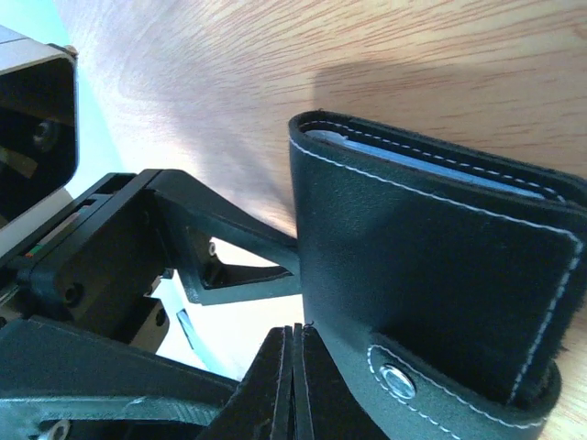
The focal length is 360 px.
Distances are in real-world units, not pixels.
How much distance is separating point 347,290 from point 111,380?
2.42 inches

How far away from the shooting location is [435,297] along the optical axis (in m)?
0.075

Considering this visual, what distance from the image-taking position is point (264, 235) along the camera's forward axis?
138 millimetres

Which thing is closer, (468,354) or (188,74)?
(468,354)

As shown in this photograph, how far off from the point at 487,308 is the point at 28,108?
0.388ft

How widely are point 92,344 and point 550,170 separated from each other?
109 mm

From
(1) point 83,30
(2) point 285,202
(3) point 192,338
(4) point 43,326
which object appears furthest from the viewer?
(3) point 192,338

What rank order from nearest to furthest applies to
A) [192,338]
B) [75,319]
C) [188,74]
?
[75,319] → [188,74] → [192,338]

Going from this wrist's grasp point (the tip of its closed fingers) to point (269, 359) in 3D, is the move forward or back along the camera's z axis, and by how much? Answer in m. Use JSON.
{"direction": "back", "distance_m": 0.024}

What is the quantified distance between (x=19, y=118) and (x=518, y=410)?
13.3 centimetres

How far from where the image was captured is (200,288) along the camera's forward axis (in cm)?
17.0

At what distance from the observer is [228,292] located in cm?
16.5

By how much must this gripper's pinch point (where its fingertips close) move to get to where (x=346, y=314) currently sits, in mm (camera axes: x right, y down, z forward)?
(15, -7, 4)

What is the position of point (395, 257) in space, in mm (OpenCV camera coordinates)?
(23, 9, 78)

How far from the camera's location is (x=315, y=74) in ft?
0.341

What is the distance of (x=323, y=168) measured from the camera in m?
0.084

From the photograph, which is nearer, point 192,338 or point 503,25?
point 503,25

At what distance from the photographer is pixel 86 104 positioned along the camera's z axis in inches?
18.23

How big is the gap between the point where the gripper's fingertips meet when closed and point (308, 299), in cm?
2.4

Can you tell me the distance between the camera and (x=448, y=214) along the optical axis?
2.60 inches

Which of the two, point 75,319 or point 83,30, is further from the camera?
point 83,30

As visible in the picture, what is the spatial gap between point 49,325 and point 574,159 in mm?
122

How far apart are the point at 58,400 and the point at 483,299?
3.64 inches

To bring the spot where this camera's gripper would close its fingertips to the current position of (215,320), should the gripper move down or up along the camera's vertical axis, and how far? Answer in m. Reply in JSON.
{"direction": "down", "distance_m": 0.076}

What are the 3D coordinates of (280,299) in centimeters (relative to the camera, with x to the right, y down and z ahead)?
(-0.6, 4.6, 20.2)

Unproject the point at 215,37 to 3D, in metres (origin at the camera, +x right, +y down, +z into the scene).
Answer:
(-0.030, -0.071, 0.141)

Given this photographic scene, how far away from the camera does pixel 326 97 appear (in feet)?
0.343
